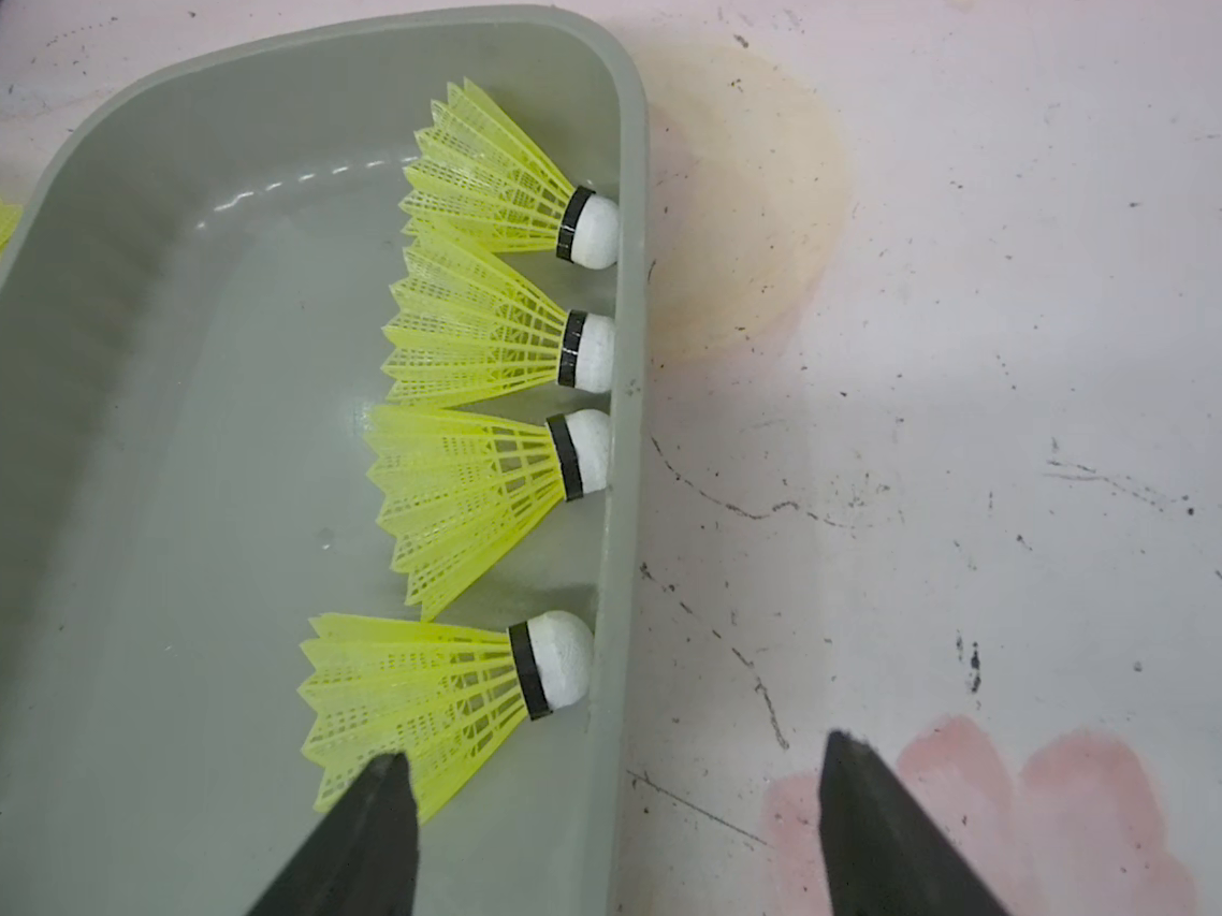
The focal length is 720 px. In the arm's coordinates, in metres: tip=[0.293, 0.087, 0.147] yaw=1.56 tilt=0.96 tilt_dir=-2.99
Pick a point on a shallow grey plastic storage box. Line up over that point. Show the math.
Shallow grey plastic storage box: pixel (37, 805)
Where the gripper would land: (714, 786)
Offset right in the picture: about -0.239 m
Offset up in the picture: about -0.010 m
Picture right, in the arm's axes = (cos(yaw), sin(yaw)) = (cos(1.56), sin(1.56)) = (0.011, 1.000)
Picture up, in the arm's axes = (-sin(yaw), cos(yaw)) = (-1.000, 0.011)
Move = offset right * picture right + offset up * picture up = -0.239 * (0.011, 1.000) + (-0.010) * (-1.000, 0.011) = (0.007, -0.239) m
New position = tip + move = (0.293, 0.087) + (0.007, -0.239) = (0.300, -0.152) m
Length of the move = sqrt(0.007^2 + (-0.239)^2) = 0.239 m
Already lined up (within 0.02 m)? 0.239 >= 0.02, so no
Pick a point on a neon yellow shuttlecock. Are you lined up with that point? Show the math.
Neon yellow shuttlecock: pixel (423, 689)
Where the gripper would land: (714, 786)
Offset right in the picture: about -0.073 m
Offset up in the picture: about 0.021 m
Picture right, in the arm's axes = (cos(yaw), sin(yaw)) = (cos(1.56), sin(1.56)) = (0.011, 1.000)
Picture up, in the arm's axes = (-sin(yaw), cos(yaw)) = (-1.000, 0.011)
Move = offset right * picture right + offset up * picture up = -0.073 * (0.011, 1.000) + 0.021 * (-1.000, 0.011) = (-0.022, -0.073) m
New position = tip + move = (0.293, 0.087) + (-0.022, -0.073) = (0.271, 0.014) m
Length of the move = sqrt((-0.022)^2 + (-0.073)^2) = 0.076 m
Lined up (within 0.02 m)? 0.076 >= 0.02, so no
